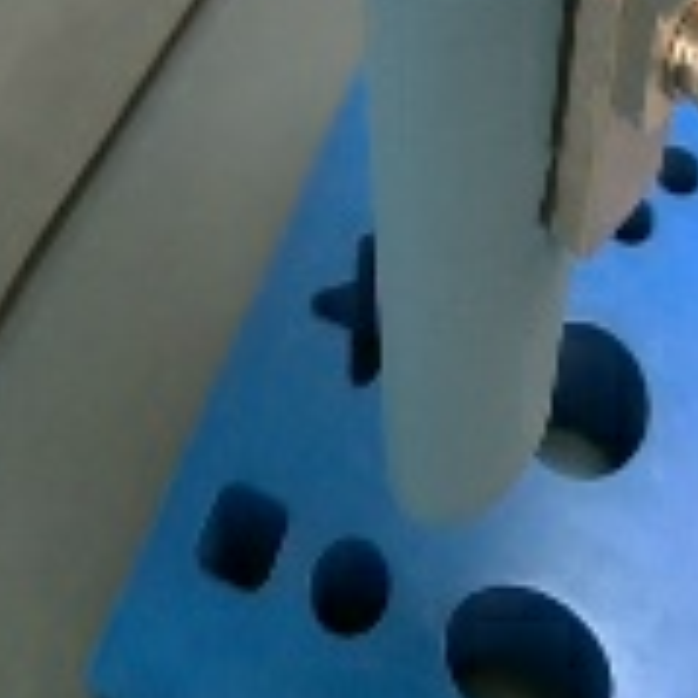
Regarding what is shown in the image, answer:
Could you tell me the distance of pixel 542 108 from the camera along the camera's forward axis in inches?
4.85

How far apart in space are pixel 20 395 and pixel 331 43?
17.9 cm

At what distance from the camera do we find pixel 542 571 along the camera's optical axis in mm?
256

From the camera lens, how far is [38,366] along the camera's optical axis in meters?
0.36

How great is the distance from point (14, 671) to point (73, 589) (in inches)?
0.99

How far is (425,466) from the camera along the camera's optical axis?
0.580ft

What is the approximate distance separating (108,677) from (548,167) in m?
0.17

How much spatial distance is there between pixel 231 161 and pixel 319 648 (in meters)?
0.19

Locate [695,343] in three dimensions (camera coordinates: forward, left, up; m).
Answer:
(0.285, -0.111, 0.001)

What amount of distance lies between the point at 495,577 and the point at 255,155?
19.8 centimetres

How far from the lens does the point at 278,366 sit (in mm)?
291

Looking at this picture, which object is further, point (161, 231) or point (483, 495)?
point (161, 231)

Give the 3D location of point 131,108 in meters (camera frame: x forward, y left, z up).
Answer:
(0.416, 0.095, 0.080)

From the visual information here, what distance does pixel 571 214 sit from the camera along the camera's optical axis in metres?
0.13

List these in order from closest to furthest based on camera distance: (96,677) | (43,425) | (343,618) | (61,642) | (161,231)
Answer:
(96,677), (343,618), (61,642), (43,425), (161,231)

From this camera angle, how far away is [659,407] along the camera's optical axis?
0.903 feet

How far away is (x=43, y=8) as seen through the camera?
15.32 inches

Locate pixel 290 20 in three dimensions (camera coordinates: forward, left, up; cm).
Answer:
(43.5, 2.7, 11.6)

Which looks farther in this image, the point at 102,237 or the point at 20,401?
the point at 102,237

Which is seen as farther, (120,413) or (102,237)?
(102,237)

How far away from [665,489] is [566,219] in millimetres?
152

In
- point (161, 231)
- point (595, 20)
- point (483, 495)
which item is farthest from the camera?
point (161, 231)

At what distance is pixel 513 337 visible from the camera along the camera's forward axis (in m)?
0.15
